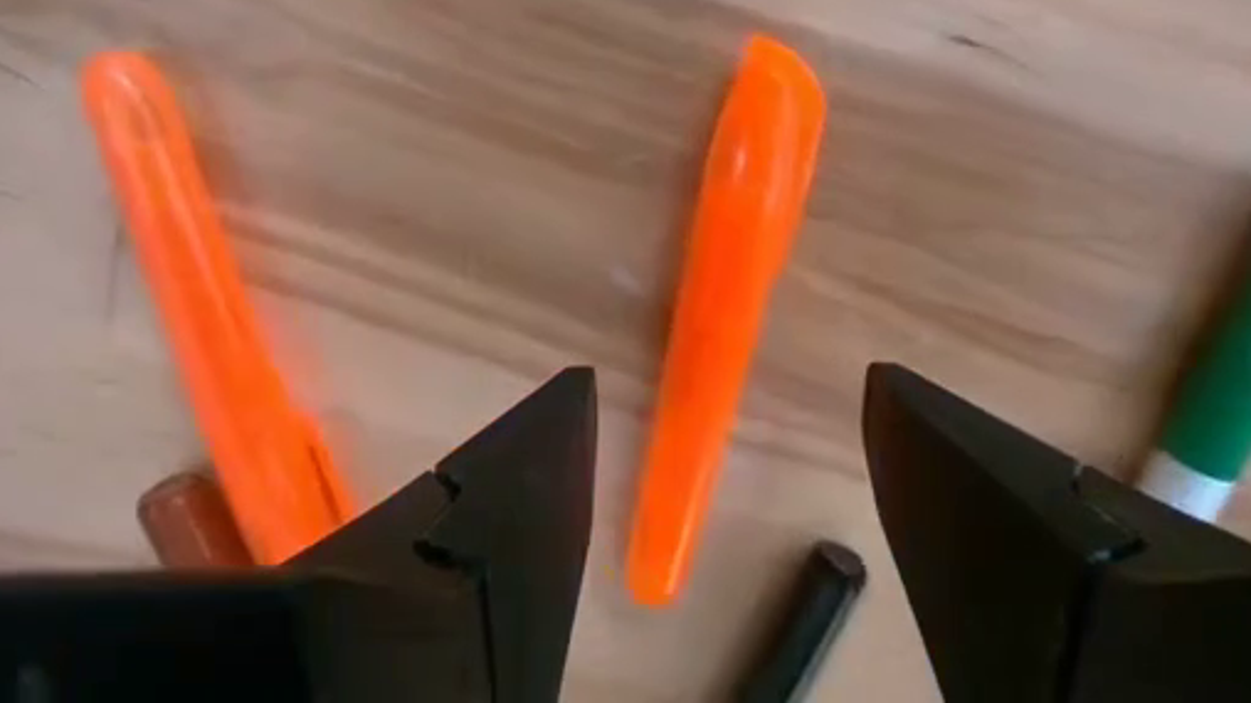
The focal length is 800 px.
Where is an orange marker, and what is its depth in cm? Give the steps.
Position in the image: (716, 299)
Edges: (641, 602), (791, 47)
Size in pixels = √((791 − 641)² + (602 − 47)²) = 575 px
True size ≈ 9.3 cm
Distance from the camera = focal length × true size ÷ size in pixels = 800 × 9.3 ÷ 575 = 12.9 cm
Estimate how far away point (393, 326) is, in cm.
12.3
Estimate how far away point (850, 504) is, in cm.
13.4
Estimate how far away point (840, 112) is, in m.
0.116
